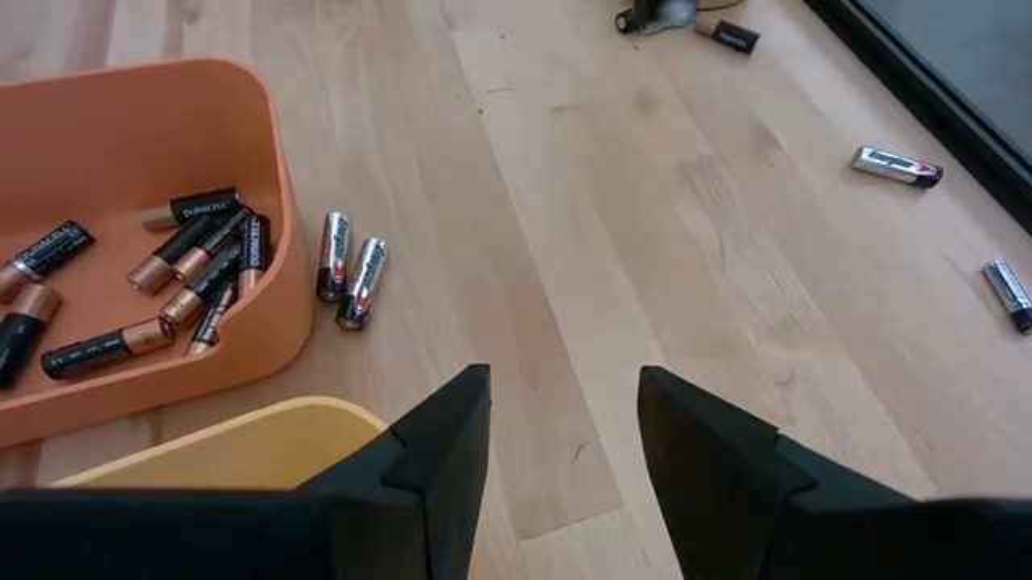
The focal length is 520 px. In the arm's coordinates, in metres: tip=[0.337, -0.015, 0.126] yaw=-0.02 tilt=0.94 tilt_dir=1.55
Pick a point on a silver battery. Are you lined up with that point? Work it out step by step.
Silver battery: at (331, 279)
Going straight down, the gripper lands at: (547, 506)
Error right in the picture ≈ -0.106 m
Error up in the picture ≈ 0.104 m
Picture right, in the arm's axes = (cos(yaw), sin(yaw)) = (cos(-0.02), sin(-0.02)) = (1.000, -0.020)
Picture up, in the arm's axes = (-sin(yaw), cos(yaw)) = (0.020, 1.000)
Move = error right × picture right + error up × picture up = -0.106 × (1.000, -0.020) + 0.104 × (0.020, 1.000) = (-0.104, 0.106) m
Goal = tip + move = (0.337, -0.015) + (-0.104, 0.106) = (0.233, 0.091) m
Length of the move = √((-0.104)² + 0.106²) = 0.148 m
Lined up (within 0.02 m)? 0.148 ≥ 0.02, so no
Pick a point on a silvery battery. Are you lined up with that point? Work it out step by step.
Silvery battery: at (879, 161)
Going straight down, the gripper lands at: (547, 506)
Error right in the picture ≈ 0.218 m
Error up in the picture ≈ 0.205 m
Picture right, in the arm's axes = (cos(yaw), sin(yaw)) = (cos(-0.02), sin(-0.02)) = (1.000, -0.020)
Picture up, in the arm's axes = (-sin(yaw), cos(yaw)) = (0.020, 1.000)
Move = error right × picture right + error up × picture up = 0.218 × (1.000, -0.020) + 0.205 × (0.020, 1.000) = (0.222, 0.201) m
Goal = tip + move = (0.337, -0.015) + (0.222, 0.201) = (0.559, 0.186) m
Length of the move = √(0.222² + 0.201²) = 0.299 m
Lined up (within 0.02 m)? 0.299 ≥ 0.02, so no
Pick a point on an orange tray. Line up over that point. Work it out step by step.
Orange tray: at (131, 137)
Going straight down, the gripper lands at: (547, 506)
Error right in the picture ≈ -0.202 m
Error up in the picture ≈ 0.157 m
Picture right, in the arm's axes = (cos(yaw), sin(yaw)) = (cos(-0.02), sin(-0.02)) = (1.000, -0.020)
Picture up, in the arm's axes = (-sin(yaw), cos(yaw)) = (0.020, 1.000)
Move = error right × picture right + error up × picture up = -0.202 × (1.000, -0.020) + 0.157 × (0.020, 1.000) = (-0.199, 0.161) m
Goal = tip + move = (0.337, -0.015) + (-0.199, 0.161) = (0.138, 0.146) m
Length of the move = √((-0.199)² + 0.161²) = 0.256 m
Lined up before moving (within 0.02 m)? 0.256 ≥ 0.02, so no
